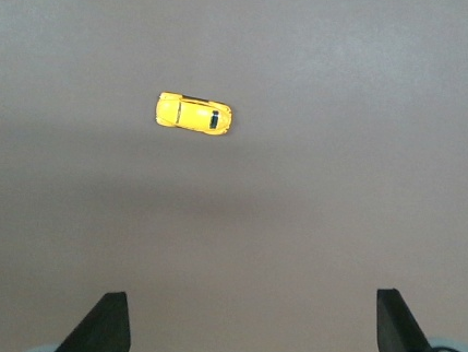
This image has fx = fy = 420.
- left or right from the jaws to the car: Left.
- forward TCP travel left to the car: 42.1 cm.
